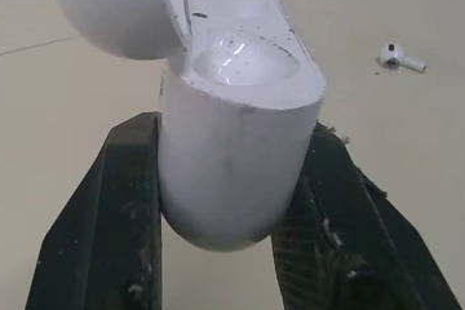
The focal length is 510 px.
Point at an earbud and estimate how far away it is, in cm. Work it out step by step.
Position in the image: (393, 57)
Edge pixels: (381, 53), (425, 65)
Size in pixels = sqrt((425 - 381)^2 + (65 - 53)^2) = 46 px
Real size: about 3.1 cm
Depth = focal length * real size / size in pixels = 510 * 3.1 / 46 = 34.4 cm
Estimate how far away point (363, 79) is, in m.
0.317
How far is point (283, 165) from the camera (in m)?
0.066
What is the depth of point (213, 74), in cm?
6.5
